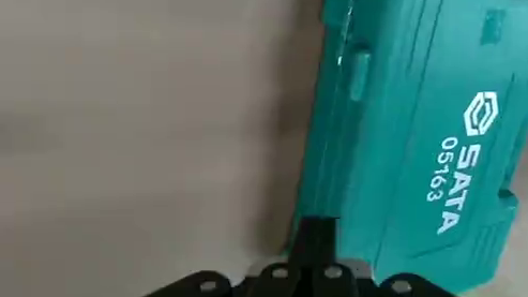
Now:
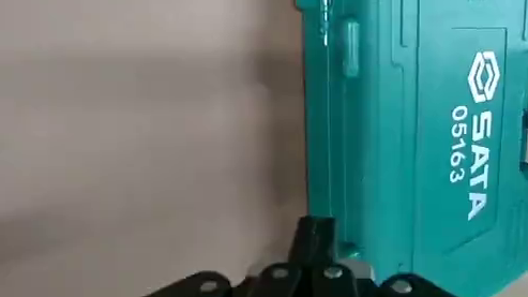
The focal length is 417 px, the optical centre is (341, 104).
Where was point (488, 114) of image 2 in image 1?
[478, 146]
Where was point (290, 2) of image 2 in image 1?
[317, 15]
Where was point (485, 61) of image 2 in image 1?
[485, 100]
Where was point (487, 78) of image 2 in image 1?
[484, 115]
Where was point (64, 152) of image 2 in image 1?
[102, 122]
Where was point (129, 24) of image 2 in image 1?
[170, 21]
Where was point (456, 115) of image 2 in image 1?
[446, 144]
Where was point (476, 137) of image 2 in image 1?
[460, 165]
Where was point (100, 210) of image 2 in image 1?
[123, 171]
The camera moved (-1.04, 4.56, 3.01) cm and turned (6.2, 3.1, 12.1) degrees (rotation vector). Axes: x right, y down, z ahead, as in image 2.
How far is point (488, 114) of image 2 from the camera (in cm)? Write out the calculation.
Match in image 1: (478, 146)
Lens distortion: small
With the camera's turn undone = (478, 146) rotated by (-6.2, -3.1, -12.1) degrees = (466, 163)
Disparity in y = 163 - 114 = 49 px
Pixels from centre = 163 - 104 = 59 px
Depth = (focal length * move down - pixels from centre * move ahead) / disparity = (417 * 4.56 - 59 * 3.01) / 49 = (1901.52 - 177.59) / 49 = 1723.93 / 49 = 35.2 cm
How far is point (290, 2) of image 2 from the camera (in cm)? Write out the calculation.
Match in image 1: (317, 15)
Lens distortion: small
With the camera's turn undone = (317, 15) rotated by (-6.2, -3.1, -12.1) degrees = (282, 70)
Disparity in y = 70 - 2 = 68 px
Pixels from centre = 70 - 104 = -34 px
Depth = (focal length * move down - pixels from centre * move ahead) / disparity = (417 * 4.56 - (-34) * 3.01) / 68 = (1901.52 - (-102.34)) / 68 = 2003.86 / 68 = 29.5 cm
